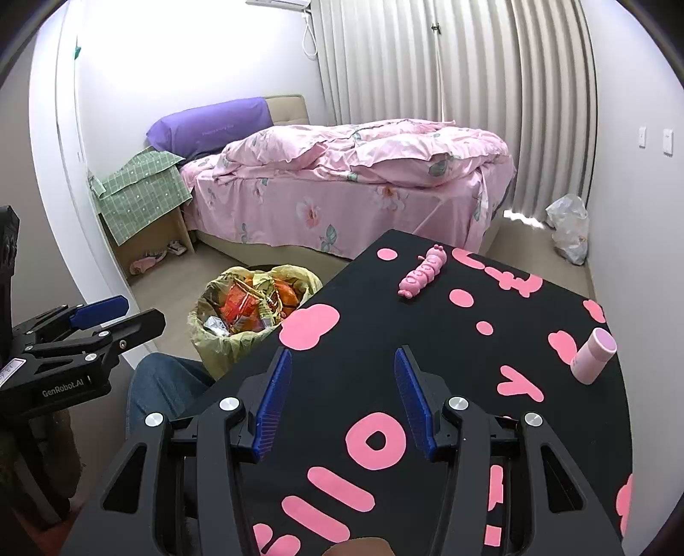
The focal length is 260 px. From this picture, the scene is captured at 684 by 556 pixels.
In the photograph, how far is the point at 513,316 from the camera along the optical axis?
352mm

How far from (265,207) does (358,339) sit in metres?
0.860

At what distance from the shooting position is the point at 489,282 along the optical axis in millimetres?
425

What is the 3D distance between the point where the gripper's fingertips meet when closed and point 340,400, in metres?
0.146

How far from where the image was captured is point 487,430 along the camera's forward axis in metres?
0.062

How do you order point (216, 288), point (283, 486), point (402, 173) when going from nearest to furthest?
point (283, 486)
point (216, 288)
point (402, 173)

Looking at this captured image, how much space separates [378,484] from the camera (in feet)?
0.590

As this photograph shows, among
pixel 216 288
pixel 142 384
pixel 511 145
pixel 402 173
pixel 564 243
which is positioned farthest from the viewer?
pixel 511 145

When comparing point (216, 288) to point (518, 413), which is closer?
point (518, 413)

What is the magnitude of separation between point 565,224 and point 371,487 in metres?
1.863

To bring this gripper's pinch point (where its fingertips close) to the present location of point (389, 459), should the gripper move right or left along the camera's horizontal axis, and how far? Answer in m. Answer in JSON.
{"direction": "right", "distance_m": 0.041}

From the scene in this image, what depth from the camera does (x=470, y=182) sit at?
1.998 ft

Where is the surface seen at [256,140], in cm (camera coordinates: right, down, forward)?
(-33.2, -57.0, 87.4)

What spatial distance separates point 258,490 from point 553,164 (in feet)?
8.004

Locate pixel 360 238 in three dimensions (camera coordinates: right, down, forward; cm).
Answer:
(5.3, -14.6, 78.3)

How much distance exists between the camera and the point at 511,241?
5.004 feet

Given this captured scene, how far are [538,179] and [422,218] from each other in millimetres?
1854

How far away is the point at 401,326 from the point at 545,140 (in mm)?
2200

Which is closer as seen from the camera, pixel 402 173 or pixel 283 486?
pixel 283 486

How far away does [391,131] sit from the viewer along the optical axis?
999mm

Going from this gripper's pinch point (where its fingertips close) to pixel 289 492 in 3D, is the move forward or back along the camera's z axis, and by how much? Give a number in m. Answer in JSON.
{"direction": "forward", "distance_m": 0.042}

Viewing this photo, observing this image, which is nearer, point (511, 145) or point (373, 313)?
point (373, 313)

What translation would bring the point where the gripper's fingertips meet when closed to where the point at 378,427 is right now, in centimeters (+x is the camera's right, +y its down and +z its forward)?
(3.4, 9.8, 9.8)

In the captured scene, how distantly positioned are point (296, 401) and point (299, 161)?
28.45 inches

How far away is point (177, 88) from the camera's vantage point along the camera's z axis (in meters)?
1.357

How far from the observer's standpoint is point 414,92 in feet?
6.142

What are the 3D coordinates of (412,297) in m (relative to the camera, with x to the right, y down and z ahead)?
(0.105, 0.016, 0.389)
